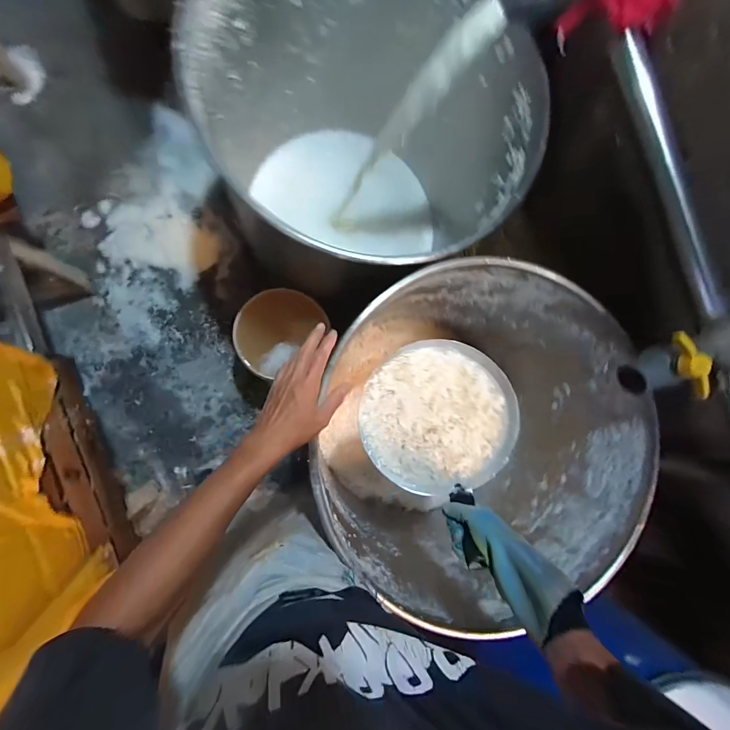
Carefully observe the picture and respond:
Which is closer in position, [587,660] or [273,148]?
[587,660]

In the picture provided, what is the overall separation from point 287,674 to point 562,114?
1.268 meters

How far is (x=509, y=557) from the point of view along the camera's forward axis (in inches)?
19.75

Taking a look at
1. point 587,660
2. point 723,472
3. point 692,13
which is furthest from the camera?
point 723,472

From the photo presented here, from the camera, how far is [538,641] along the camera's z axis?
45.0cm

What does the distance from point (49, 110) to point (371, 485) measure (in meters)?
1.885

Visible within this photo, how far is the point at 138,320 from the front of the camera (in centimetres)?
131.4

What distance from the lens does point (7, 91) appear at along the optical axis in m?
1.285

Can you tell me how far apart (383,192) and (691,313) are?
1.042 metres

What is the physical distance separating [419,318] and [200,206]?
1015 mm

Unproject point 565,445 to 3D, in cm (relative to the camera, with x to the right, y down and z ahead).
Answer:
(62.7, 25.0, 104.5)

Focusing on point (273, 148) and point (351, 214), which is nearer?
point (273, 148)

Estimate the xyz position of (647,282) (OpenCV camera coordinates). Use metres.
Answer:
(0.690, -0.202, 0.818)

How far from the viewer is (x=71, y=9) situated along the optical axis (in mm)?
1298

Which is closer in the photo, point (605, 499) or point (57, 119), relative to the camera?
point (605, 499)

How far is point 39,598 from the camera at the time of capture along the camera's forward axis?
56.3 centimetres

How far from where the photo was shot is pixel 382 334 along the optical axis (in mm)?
1326

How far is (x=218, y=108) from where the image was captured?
93.8cm

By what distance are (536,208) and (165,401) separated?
152.0 cm

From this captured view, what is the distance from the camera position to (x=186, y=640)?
1.668ft

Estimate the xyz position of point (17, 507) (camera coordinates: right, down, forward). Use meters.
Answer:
(-0.601, 0.246, 0.579)

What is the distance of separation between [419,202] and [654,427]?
3.529ft

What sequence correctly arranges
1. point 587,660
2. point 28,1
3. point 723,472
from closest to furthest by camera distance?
point 587,660, point 723,472, point 28,1
